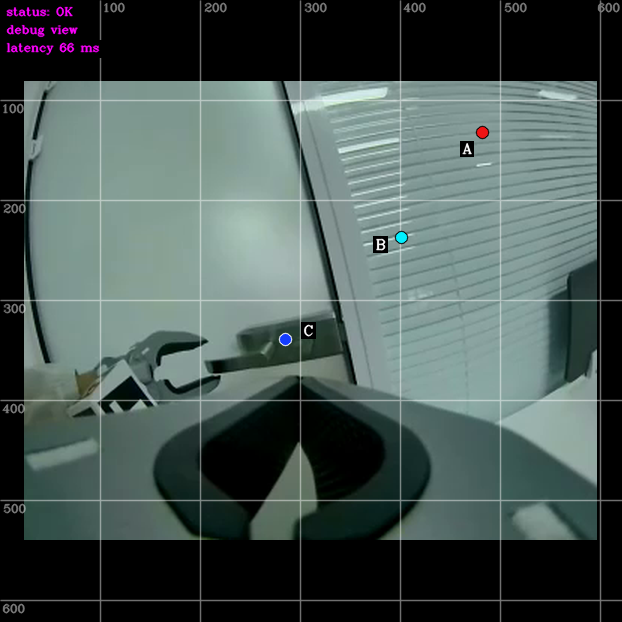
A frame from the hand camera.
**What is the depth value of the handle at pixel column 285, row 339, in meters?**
0.362 m

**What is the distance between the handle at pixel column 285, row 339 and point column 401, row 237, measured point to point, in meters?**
0.243 m

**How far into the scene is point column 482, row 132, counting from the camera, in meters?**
0.278 m

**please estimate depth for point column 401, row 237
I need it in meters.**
0.330 m

